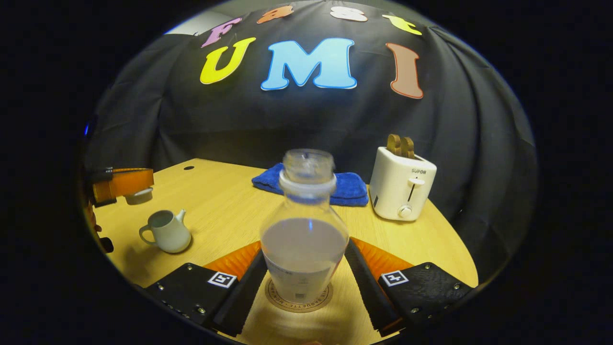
Which one is less deep in the scene, the surface at <281, 70> or the surface at <283, 235>? surface at <283, 235>
please estimate depth for the surface at <249, 182>
Give it in meters. Just the number. 0.453
How far back from the lens is the surface at <297, 241>? Give it in meters. Just the number. 0.086
Let me know the depth of the surface at <249, 258>. Give it in meters. Just the number. 0.098
What's the depth to the surface at <361, 72>? Give it in meters. Just the number. 0.361
Is the camera more than 0.2 metres away from the surface at <419, 148>? Yes or no? Yes
Distance of the surface at <361, 72> relative to the surface at <249, 258>? Give it in meters. Just the number. 0.571
